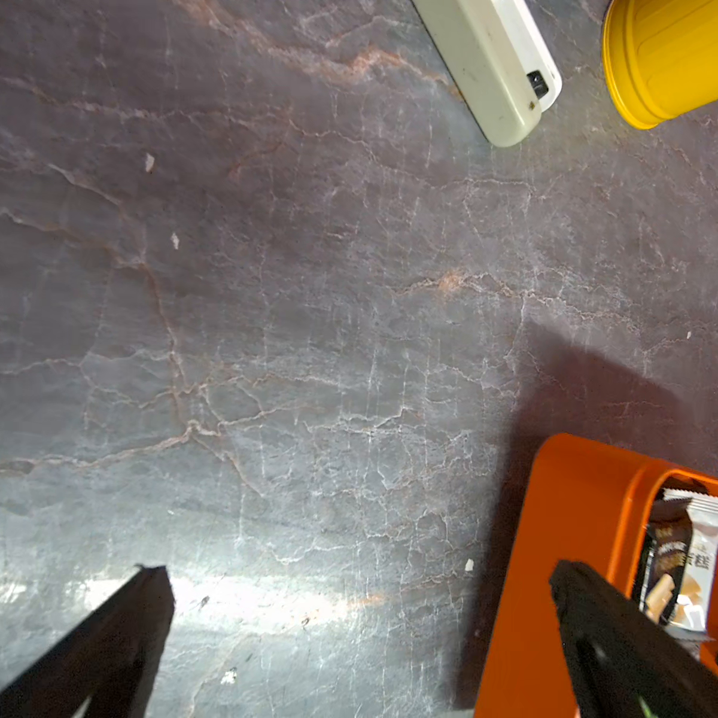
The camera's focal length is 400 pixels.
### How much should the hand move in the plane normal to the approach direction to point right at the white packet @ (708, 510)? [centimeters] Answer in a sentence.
Move the gripper 22.2 centimetres to the right and 11.1 centimetres down.

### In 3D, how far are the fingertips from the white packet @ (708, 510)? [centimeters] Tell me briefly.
Roughly 27.9 centimetres.

